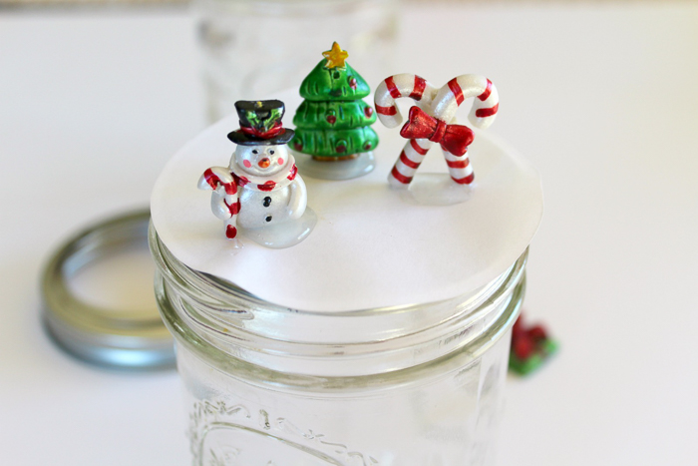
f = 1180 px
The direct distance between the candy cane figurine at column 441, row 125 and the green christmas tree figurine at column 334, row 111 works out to 0.02 meters.
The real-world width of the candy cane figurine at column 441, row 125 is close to 0.02 meters.
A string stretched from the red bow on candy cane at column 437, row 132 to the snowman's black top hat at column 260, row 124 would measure 0.04 meters.
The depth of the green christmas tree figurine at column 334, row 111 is 0.23 meters.
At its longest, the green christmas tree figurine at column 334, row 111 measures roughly 0.02 meters.
